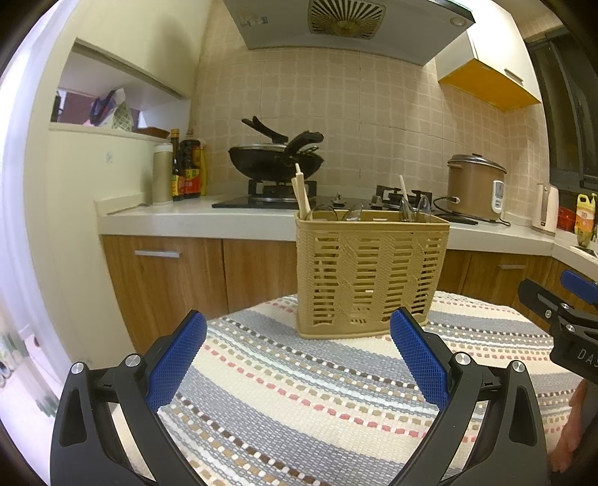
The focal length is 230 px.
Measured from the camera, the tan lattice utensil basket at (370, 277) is 24.1 centimetres away.
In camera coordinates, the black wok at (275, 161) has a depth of 59.0 centimetres.
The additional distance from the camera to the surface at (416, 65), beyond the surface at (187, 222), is 33.7 centimetres.
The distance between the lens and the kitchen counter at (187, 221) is 44.2 centimetres.
